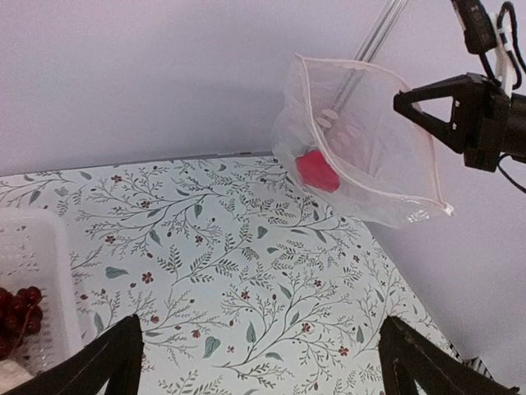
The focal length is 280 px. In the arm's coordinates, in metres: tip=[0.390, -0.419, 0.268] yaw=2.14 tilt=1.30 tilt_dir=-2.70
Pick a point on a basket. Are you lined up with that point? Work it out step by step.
Basket: pixel (34, 246)
Spot straight below the gripper: (168, 393)
Offset right in the image: about -0.228 m
Offset up in the image: about 0.139 m
Image right, in the arm's axes = (cos(yaw), sin(yaw)) = (cos(2.14), sin(2.14)) = (-0.539, 0.842)
Image up, in the arm's axes = (-sin(yaw), cos(yaw)) = (-0.842, -0.539)
Move = offset right * image right + offset up * image up = -0.228 * (-0.539, 0.842) + 0.139 * (-0.842, -0.539) = (0.006, -0.267) m
Target = tip + move = (0.390, -0.419) + (0.006, -0.267) = (0.396, -0.686) m
Distance to move = sqrt(0.006^2 + (-0.267)^2) = 0.267 m
Lined up (within 0.02 m)? 0.267 >= 0.02, so no
